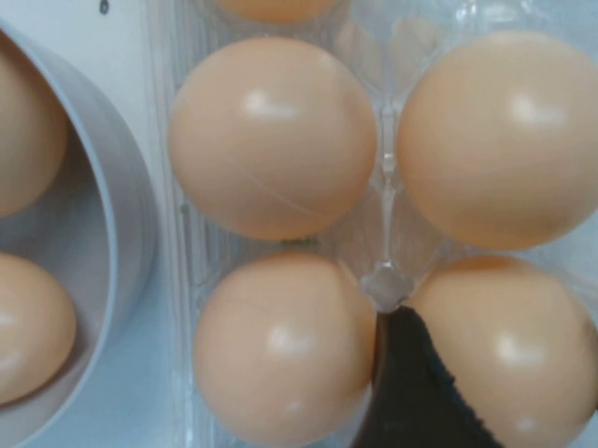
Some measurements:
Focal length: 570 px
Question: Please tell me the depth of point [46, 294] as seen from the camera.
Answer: 17.2 centimetres

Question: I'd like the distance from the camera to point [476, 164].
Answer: 12.6 centimetres

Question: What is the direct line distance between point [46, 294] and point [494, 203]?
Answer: 13.0 centimetres

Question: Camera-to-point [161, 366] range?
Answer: 19.4 centimetres

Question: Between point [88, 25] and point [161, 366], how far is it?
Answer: 11.2 centimetres

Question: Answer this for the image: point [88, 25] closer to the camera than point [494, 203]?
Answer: no

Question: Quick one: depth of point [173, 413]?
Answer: 19.7 centimetres

